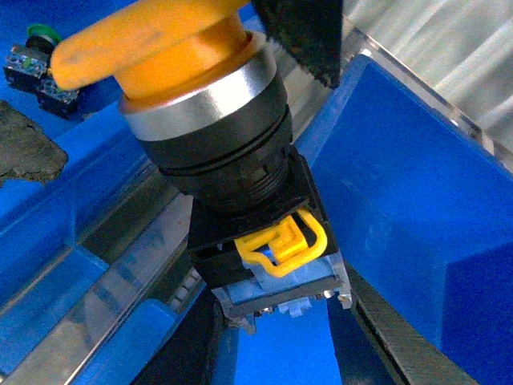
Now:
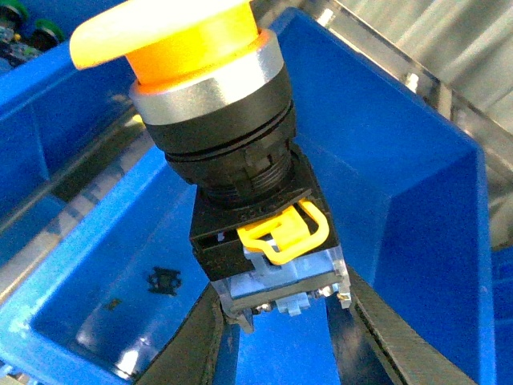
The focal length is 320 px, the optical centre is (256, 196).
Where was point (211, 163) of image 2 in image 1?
moved
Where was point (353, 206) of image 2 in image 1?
[407, 273]
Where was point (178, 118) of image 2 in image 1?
moved
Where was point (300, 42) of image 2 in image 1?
[368, 92]
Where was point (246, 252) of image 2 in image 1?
moved
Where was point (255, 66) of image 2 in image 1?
moved
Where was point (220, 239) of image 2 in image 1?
moved
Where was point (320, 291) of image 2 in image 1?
on the gripper
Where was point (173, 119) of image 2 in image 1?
moved
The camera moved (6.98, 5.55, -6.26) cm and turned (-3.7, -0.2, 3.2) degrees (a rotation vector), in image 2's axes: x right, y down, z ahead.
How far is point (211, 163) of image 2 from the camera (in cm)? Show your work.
Same point in image 1: it moved, so can't triangulate
Depth by eye ≈ 6.4 cm
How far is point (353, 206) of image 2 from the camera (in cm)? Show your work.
Same point in image 1: (407, 273)
Lens distortion: small
Corrected for the turn = (407, 273) rotated by (3.7, 0.2, -3.2) degrees = (410, 243)
Shift in x = 410 − 353 = 57 px
Pixels from centre = 410 − 256 = 154 px
Depth = (focal length × move right − pixels from centre × move ahead) / shift = (320 × 6.98 − 154 × (-6.26)) / 57 = (2233.6 − (-964.04)) / 57 = 3197.64 / 57 = 56.1 cm
